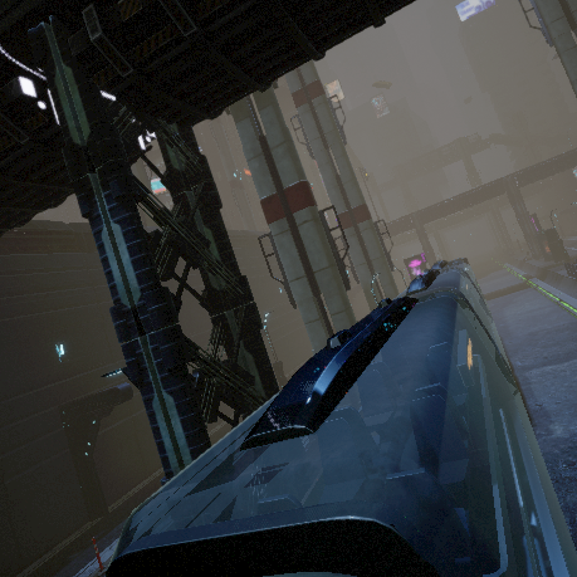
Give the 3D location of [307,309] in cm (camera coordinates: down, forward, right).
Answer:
(79, 1651, 86)

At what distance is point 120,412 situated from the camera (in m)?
21.5

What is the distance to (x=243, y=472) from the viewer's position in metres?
17.3

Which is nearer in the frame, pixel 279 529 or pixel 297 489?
pixel 279 529

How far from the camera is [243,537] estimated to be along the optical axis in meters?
2.23

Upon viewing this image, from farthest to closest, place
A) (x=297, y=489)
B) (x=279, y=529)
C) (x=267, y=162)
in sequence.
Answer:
(x=267, y=162) > (x=297, y=489) > (x=279, y=529)

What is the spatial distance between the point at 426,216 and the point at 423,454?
184 ft

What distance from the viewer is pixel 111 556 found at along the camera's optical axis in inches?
576

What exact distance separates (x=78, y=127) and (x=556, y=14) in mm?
25485

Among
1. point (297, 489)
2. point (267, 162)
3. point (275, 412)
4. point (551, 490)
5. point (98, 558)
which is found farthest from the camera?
point (267, 162)

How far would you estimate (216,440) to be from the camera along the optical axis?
934 inches

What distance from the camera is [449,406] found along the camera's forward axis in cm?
488

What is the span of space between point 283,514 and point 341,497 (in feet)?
8.93

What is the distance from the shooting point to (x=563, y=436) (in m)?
12.3

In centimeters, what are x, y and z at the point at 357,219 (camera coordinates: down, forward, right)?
(-460, 2565, 462)

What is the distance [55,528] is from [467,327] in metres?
18.0

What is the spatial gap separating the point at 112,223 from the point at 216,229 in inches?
104

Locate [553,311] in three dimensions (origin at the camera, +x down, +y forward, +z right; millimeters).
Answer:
(1572, 27175, 19010)

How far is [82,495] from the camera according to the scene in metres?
19.1

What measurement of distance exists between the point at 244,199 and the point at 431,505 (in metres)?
48.9

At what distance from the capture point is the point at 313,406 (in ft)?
9.90

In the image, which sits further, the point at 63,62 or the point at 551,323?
the point at 551,323

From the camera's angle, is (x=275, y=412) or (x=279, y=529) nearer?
(x=279, y=529)
